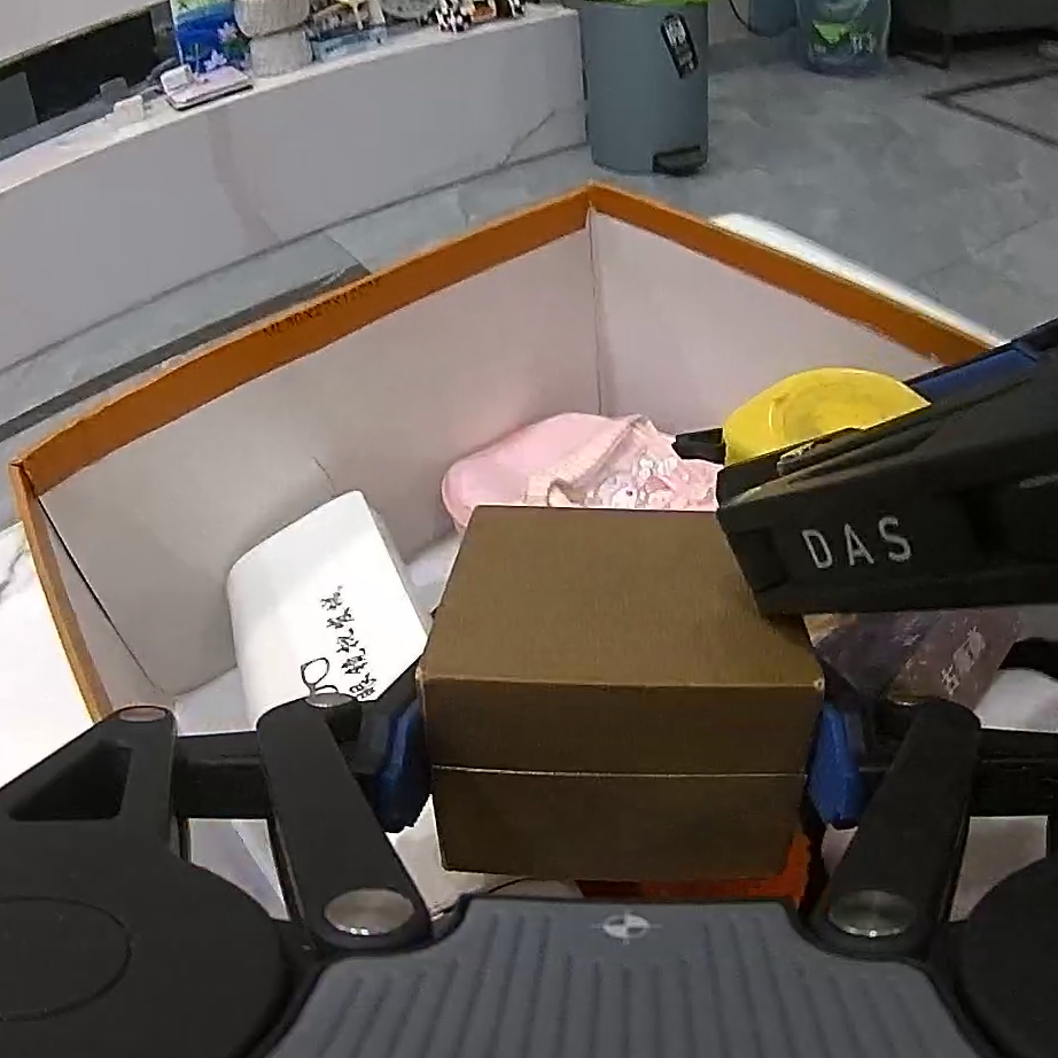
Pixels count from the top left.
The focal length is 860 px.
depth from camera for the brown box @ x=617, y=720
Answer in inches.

4.4 inches

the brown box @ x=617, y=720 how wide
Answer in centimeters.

5.4 centimeters

